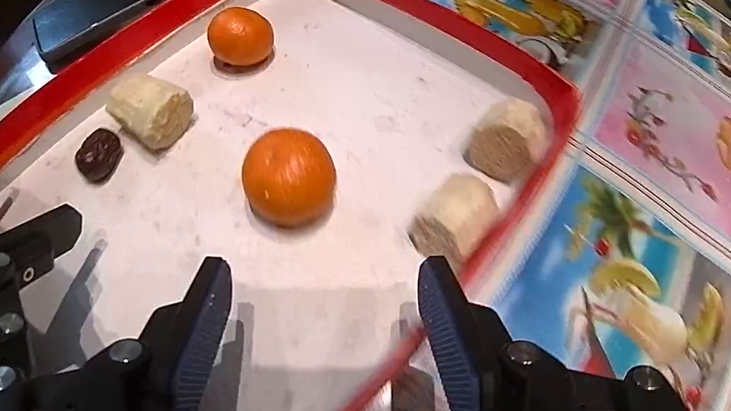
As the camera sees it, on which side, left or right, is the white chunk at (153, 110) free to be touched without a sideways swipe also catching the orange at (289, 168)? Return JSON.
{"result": "left"}
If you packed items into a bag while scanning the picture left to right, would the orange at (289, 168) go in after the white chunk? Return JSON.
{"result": "yes"}
